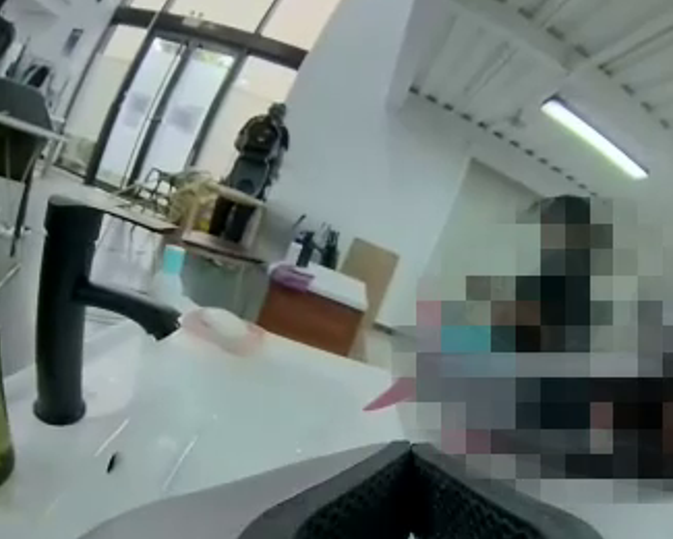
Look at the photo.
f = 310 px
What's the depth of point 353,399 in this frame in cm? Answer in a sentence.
Point 353,399 sits 44 centimetres from the camera.
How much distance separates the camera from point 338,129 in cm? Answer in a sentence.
The distance between the lens and point 338,129 is 361 centimetres.
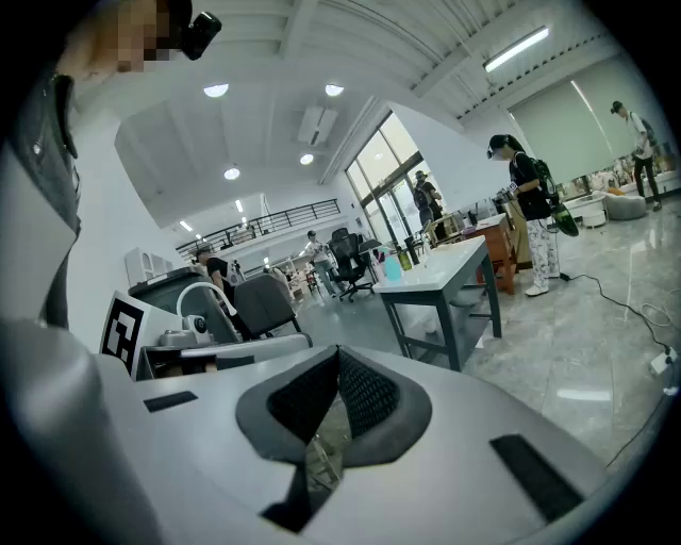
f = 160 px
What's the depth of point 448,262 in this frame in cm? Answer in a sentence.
Point 448,262 sits 69 centimetres from the camera.
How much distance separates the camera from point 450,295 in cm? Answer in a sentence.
The distance between the lens and point 450,295 is 56 centimetres.
